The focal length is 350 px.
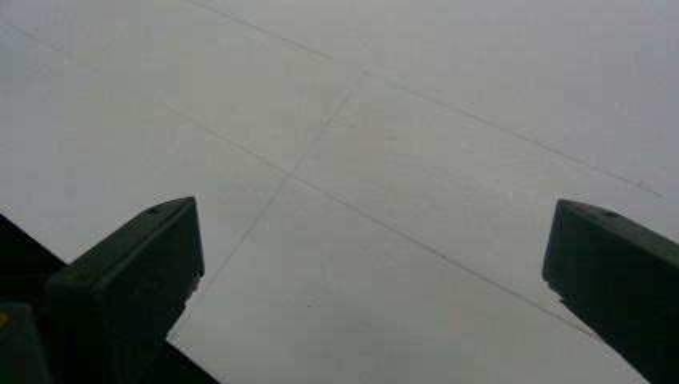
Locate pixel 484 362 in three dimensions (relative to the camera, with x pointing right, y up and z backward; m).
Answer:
(0.069, -0.079, -0.162)

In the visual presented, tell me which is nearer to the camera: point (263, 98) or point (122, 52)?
point (263, 98)

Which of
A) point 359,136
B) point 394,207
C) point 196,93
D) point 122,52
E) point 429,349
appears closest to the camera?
point 429,349

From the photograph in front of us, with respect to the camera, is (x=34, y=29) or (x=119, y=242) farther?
(x=34, y=29)

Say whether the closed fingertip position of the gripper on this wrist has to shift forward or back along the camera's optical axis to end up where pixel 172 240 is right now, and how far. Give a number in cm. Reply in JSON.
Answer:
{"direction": "back", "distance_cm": 3.5}

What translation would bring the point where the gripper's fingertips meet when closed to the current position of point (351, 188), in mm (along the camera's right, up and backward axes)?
(-1, 11, -91)

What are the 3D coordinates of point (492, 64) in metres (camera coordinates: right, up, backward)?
(0.106, 0.088, -0.237)

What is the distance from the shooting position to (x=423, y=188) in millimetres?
201

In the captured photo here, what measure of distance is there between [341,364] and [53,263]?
0.169 m

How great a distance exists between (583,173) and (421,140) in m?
0.094

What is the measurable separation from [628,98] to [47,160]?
37.5cm

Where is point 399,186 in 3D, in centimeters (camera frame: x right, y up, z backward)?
(3.6, 0.4, -20.2)

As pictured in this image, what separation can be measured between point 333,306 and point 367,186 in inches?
2.75

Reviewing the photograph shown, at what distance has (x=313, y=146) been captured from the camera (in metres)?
0.217

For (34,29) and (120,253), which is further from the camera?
(34,29)

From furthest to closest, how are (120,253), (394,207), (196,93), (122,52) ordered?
1. (122,52)
2. (196,93)
3. (394,207)
4. (120,253)

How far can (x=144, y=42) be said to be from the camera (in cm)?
26.5

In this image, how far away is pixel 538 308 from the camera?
170 millimetres

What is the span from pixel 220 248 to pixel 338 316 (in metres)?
0.074

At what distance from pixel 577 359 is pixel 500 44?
0.662ft

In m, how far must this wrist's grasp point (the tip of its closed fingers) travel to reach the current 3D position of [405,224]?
0.085

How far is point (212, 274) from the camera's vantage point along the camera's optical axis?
18.6 cm

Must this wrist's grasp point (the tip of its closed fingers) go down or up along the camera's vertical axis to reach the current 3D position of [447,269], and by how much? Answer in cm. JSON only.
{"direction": "down", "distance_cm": 3.2}

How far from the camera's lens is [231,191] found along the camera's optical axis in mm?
207

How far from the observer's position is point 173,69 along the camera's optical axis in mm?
251

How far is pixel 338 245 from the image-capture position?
18.9 centimetres

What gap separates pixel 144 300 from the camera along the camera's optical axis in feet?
0.217
